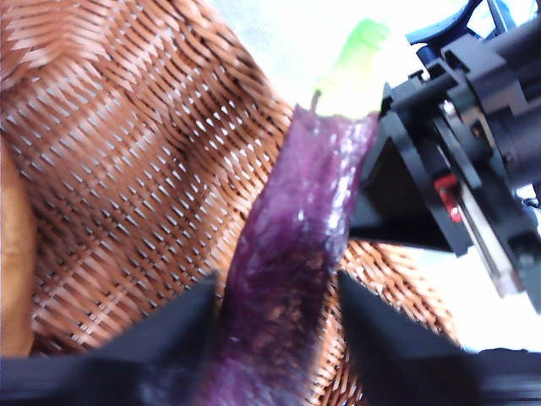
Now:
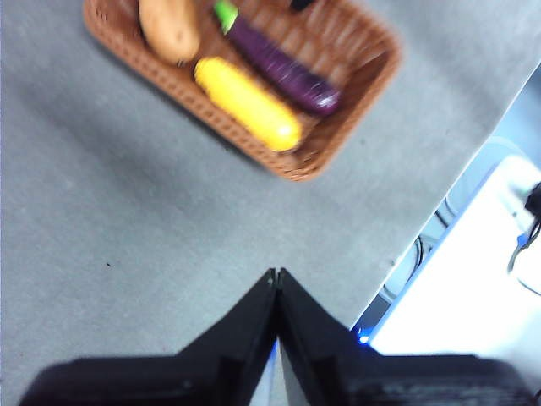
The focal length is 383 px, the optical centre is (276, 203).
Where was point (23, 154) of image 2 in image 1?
out of view
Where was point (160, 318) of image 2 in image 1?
out of view
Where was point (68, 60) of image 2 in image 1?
out of view
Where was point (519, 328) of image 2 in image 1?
out of view
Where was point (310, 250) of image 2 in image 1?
out of view
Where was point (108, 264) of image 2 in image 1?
out of view
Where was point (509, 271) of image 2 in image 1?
out of view
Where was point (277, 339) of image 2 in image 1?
on the gripper
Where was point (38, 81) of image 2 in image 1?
out of view
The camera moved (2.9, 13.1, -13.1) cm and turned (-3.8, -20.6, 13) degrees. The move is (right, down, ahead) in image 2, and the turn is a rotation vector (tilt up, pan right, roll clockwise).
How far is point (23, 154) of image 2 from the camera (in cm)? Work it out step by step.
In image 1: out of view, so can't triangulate
Estimated depth ≈ 45.2 cm
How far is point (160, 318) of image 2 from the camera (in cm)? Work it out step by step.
In image 1: out of view, so can't triangulate
Estimated depth ≈ 41.8 cm
